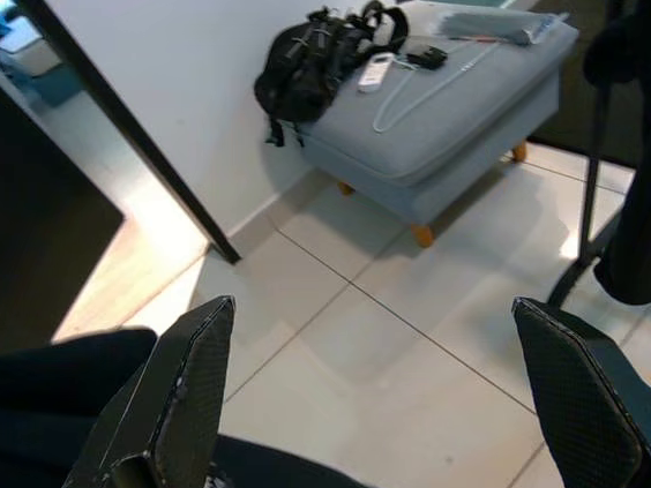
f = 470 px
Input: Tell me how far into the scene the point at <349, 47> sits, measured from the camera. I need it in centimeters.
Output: 101.6
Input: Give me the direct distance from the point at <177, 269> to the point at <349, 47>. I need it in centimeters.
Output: 81.3
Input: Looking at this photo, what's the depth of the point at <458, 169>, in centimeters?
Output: 95.0
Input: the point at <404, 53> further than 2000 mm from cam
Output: No
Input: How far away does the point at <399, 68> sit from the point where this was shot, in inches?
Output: 39.3
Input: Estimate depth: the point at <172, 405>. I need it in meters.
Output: 0.074
